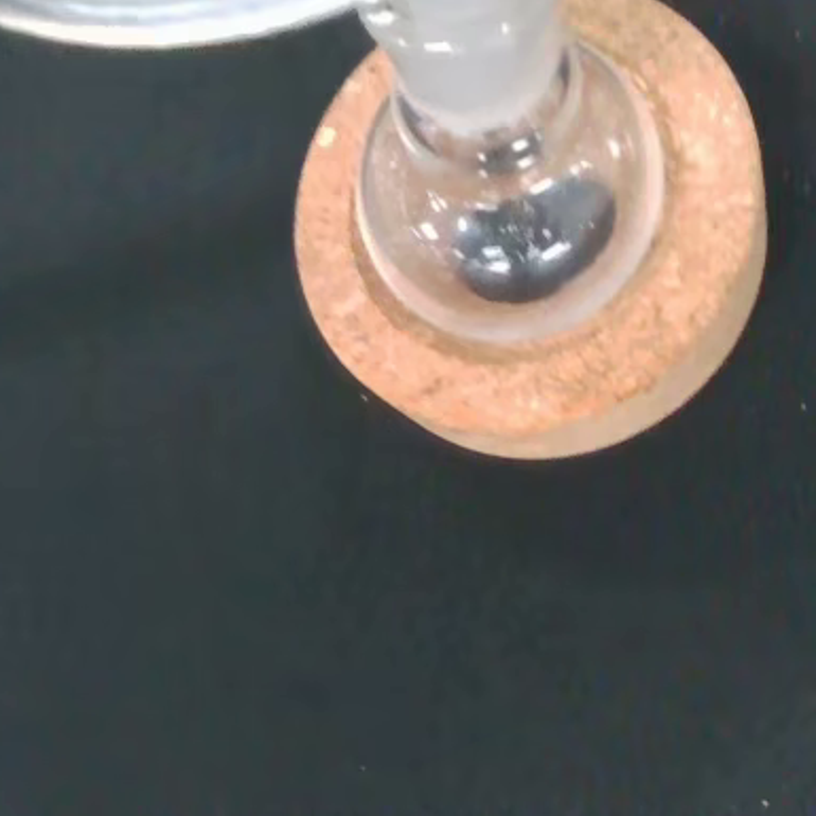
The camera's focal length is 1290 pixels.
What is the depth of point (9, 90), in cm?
29.7
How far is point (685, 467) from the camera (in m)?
0.232
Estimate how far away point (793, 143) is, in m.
0.232
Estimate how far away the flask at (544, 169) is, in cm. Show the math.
True size ≈ 4.9 cm
Endpoints: (361, 169), (662, 169)
Apparent size = 662 - 361 = 301 px
Depth = focal length × true size / apparent size = 1290 × 4.9 / 301 = 21.0 cm
